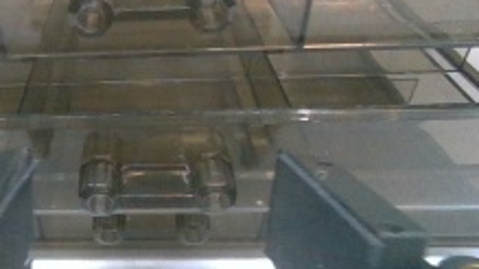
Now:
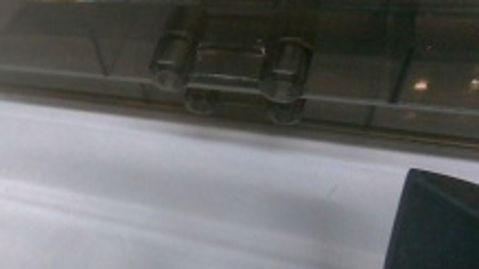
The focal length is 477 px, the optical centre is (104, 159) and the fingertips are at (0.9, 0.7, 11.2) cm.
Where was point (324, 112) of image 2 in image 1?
[227, 228]
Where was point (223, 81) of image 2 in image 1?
[155, 200]
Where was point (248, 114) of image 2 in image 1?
[156, 240]
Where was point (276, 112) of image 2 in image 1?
[185, 233]
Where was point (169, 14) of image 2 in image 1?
[86, 140]
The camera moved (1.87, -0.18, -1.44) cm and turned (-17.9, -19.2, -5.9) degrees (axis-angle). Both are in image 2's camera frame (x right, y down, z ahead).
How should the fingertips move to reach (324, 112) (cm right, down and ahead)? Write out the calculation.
In image 1: (227, 228)
Lens distortion: small
Corrected for the turn = (227, 228) rotated by (17.9, 19.2, 5.9) degrees = (421, 99)
Disparity in x = 421 - 324 = 97 px
Pixels from centre = 421 - 104 = 317 px
Depth = (focal length * move right - pixels from centre * move ahead) / disparity = (477 * 1.87 - 317 * (-1.44)) / 97 = (891.99 - (-456.48)) / 97 = 1348.47 / 97 = 13.9 cm
Right of the camera = (x - centre x) * depth / focal length = (324 - 104) * 13.9 / 477 = 6.4 cm
Down from the camera = (y - centre y) * depth / focal length = (112 - 159) * 13.9 / 477 = -1.4 cm
Offset = (right, down, depth) - fingertips = (6.4, -1.4, 13.9) - (0.9, 0.7, 11.2) = (5.5, -2.1, 2.7) cm
Between the fingers? no
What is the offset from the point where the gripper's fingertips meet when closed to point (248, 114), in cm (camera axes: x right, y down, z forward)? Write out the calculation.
In image 1: (156, 240)
Lens distortion: small
Corrected for the turn = (156, 240) rotated by (17.9, 19.2, 5.9) degrees = (329, 103)
Disparity in x = 329 - 248 = 81 px
Pixels from centre = 329 - 104 = 225 px
Depth = (focal length * move right - pixels from centre * move ahead) / disparity = (477 * 1.87 - 225 * (-1.44)) / 81 = (891.99 - (-324)) / 81 = 1215.99 / 81 = 15.0 cm
Right of the camera = (x - centre x) * depth / focal length = (248 - 104) * 15.0 / 477 = 4.5 cm
Down from the camera = (y - centre y) * depth / focal length = (114 - 159) * 15.0 / 477 = -1.4 cm
Offset = (right, down, depth) - fingertips = (4.5, -1.4, 15.0) - (0.9, 0.7, 11.2) = (3.6, -2.1, 3.8) cm
Between the fingers? no
